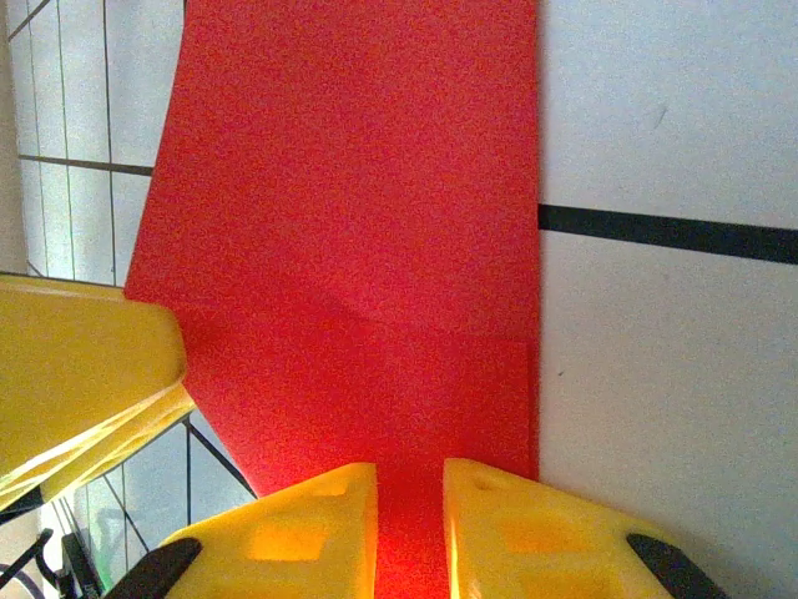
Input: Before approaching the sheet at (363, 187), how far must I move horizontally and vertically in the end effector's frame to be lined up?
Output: Left: 1.0 cm / up: 4.8 cm
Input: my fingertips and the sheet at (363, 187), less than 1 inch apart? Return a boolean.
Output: False
